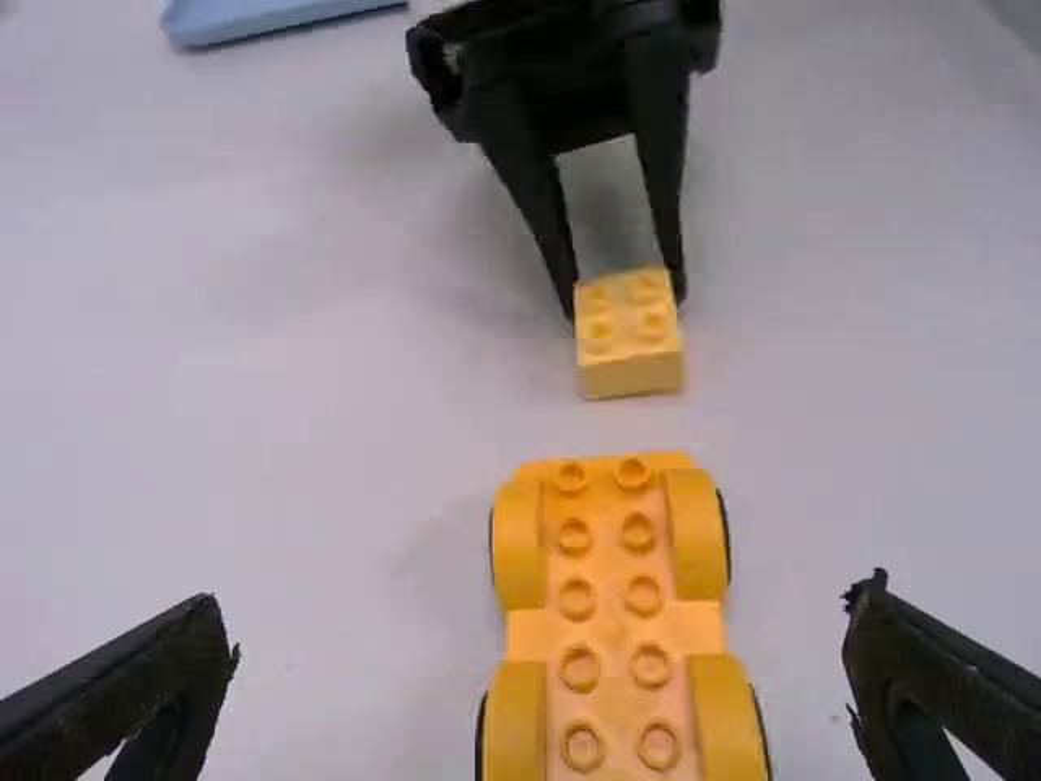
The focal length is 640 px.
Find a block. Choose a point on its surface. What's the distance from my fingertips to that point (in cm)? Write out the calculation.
Where the fingertips would meet: pixel (537, 627), depth ≈ 9.5 cm
Block: pixel (627, 326), depth ≈ 20.2 cm
Forward = object depth − fingertip depth = 20.2 − 9.5 = 10.7 cm
Right of the fingertips ≈ 2.9 cm
Down from the fingertips ≈ -5.7 cm
Straight-line distance = √(forward² + right² + down²) = √(10.7² + 2.9² + (-5.7)²) = 12.5 cm
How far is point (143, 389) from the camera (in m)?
0.247
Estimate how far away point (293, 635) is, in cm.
18.1
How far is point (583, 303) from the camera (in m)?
0.212
